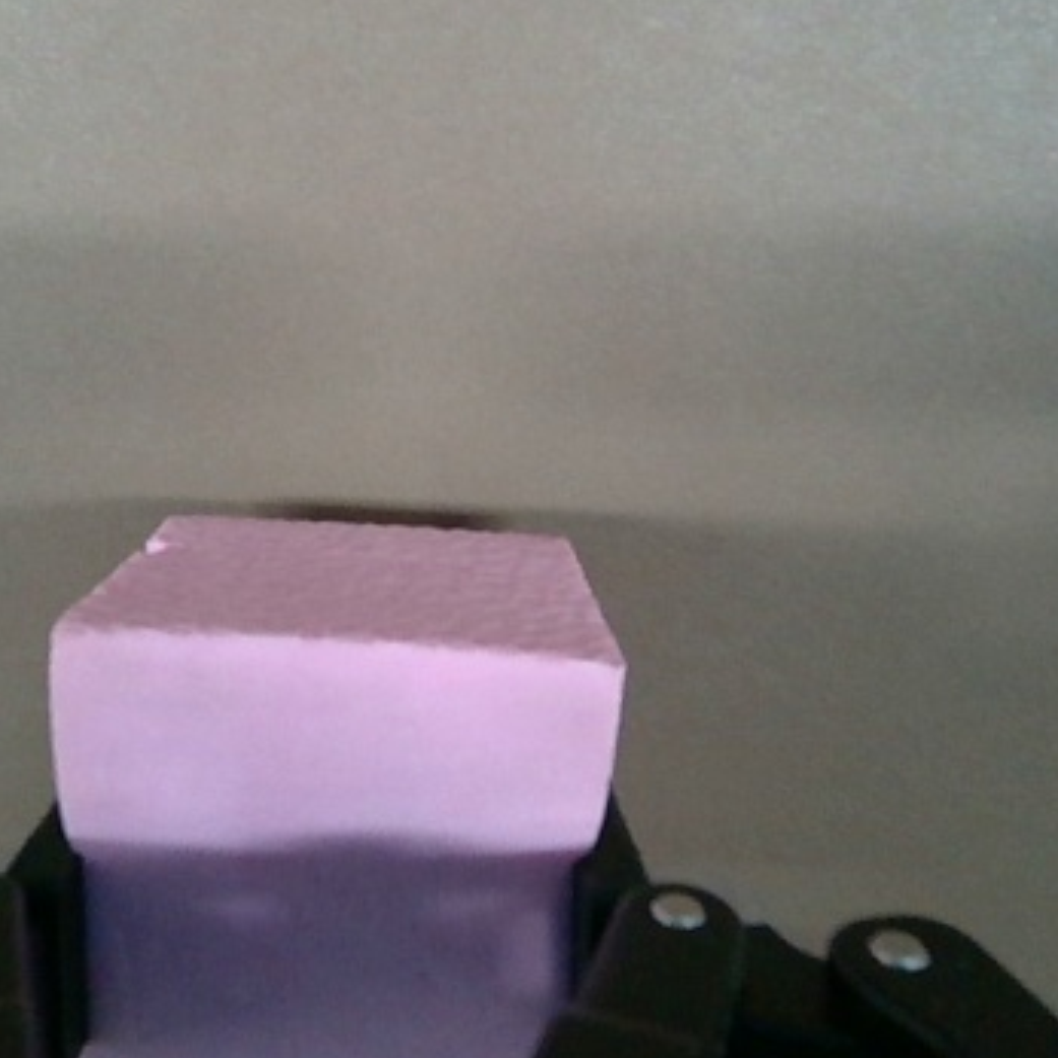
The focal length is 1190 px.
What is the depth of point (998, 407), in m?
0.192
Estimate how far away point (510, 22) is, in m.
0.180
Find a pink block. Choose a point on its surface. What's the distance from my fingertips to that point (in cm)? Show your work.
Where the fingertips would meet: at (347, 835), depth ~ 16.4 cm
Pink block: at (333, 733), depth ~ 12.0 cm
Ahead = object depth - fingertip depth = 12.0 - 16.4 = -4.4 cm
Right of the fingertips ~ 0.1 cm
Down from the fingertips ~ -2.7 cm
Total distance = sqrt(ahead**2 + right**2 + down**2) = sqrt((-4.4)**2 + 0.1**2 + (-2.7)**2) = 5.2 cm
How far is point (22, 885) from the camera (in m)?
0.119
